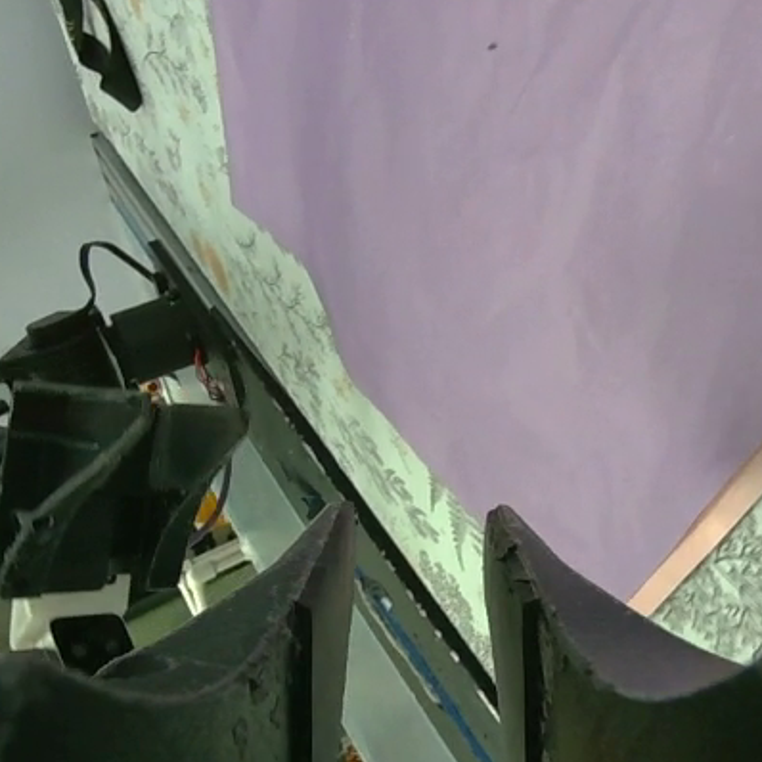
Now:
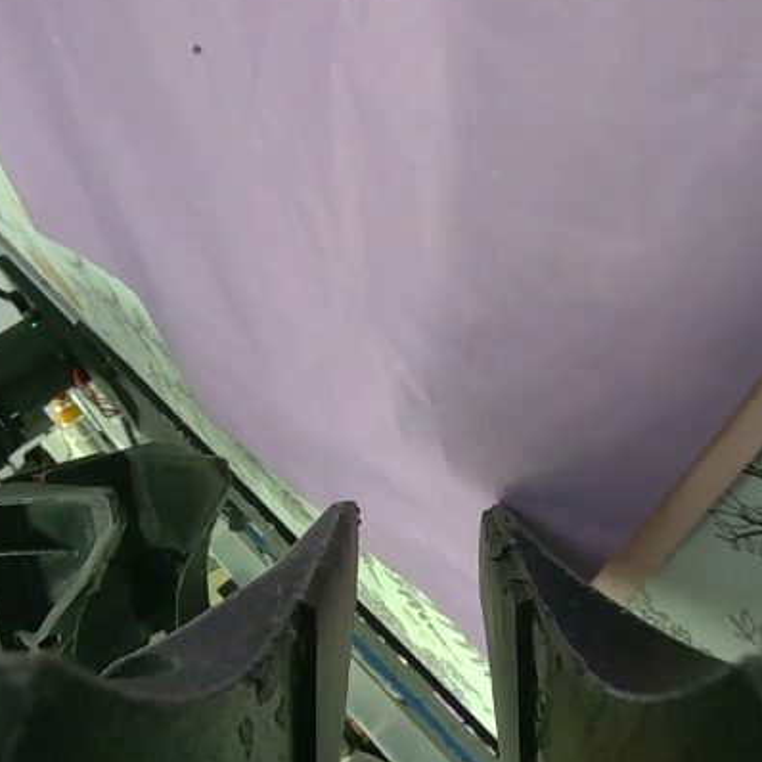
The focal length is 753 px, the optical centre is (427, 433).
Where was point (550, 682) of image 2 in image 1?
on the gripper
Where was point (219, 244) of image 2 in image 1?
[430, 215]
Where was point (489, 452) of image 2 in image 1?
[638, 394]
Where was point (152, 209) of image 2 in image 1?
[369, 186]
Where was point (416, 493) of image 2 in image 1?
[545, 448]
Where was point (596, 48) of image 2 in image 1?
out of view
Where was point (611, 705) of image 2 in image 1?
on the gripper
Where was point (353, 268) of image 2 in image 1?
[563, 229]
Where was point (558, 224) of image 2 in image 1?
out of view
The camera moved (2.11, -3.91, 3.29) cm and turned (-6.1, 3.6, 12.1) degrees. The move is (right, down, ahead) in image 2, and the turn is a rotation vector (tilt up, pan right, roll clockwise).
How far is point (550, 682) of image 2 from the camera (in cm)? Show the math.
Match in image 1: it moves with the camera, so can't triangulate
Estimated depth: about 7.4 cm
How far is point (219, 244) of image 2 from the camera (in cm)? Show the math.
Match in image 1: (430, 215)
Lens distortion: small
With the camera's turn undone = (430, 215) rotated by (6.1, -3.6, -12.1) degrees = (326, 134)
Shift in y = 134 - 244 = -110 px
Pixels from centre = 134 - 433 = -299 px
Depth = (focal length * move down - pixels from centre * move ahead) / shift = (753 * (-3.91) - (-299) * 3.29) / (-110) = (-2944.23 - (-983.71)) / (-110) = -1960.52 / (-110) = 17.8 cm
